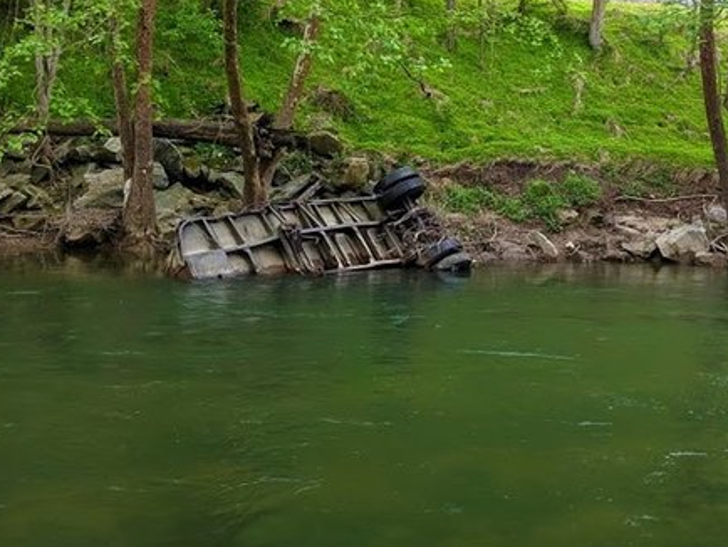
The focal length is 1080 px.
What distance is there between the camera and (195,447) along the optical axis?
740 cm

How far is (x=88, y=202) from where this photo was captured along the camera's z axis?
20622mm

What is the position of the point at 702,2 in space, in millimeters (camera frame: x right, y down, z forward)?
(6159, -4931, 19257)

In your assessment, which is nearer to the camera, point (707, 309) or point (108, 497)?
point (108, 497)

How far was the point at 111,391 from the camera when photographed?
29.3 feet

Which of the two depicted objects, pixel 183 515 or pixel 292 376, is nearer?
pixel 183 515

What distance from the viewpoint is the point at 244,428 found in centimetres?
789

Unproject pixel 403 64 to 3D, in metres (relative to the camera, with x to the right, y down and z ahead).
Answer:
(0.87, -4.62, 23.76)

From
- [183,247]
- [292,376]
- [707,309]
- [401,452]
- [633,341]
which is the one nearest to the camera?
[401,452]

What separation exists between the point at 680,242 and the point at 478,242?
160 inches

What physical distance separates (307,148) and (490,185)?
418 cm

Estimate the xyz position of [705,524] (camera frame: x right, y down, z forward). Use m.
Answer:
(1.87, 1.37, 5.97)

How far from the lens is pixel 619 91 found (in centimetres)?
2813

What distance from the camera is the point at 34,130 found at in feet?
69.4

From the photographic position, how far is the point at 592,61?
2921 cm

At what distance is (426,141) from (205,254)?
28.1ft

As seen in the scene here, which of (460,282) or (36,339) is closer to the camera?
(36,339)

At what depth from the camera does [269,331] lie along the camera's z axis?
39.9 feet

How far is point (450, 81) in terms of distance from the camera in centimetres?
2725

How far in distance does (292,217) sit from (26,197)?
17.3ft

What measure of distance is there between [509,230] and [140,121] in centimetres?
788

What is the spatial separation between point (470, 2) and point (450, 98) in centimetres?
559

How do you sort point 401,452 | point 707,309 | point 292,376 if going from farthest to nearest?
point 707,309, point 292,376, point 401,452
